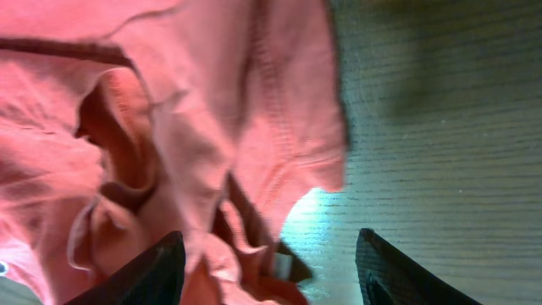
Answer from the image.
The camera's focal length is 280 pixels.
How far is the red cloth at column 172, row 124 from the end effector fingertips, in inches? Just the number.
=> 2.9
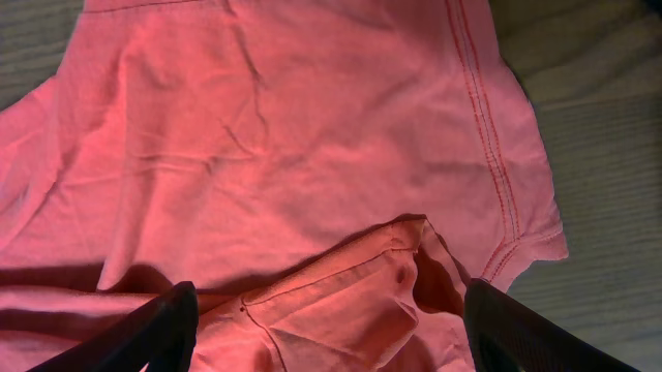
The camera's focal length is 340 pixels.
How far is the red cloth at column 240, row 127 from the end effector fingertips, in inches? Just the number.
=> 5.6
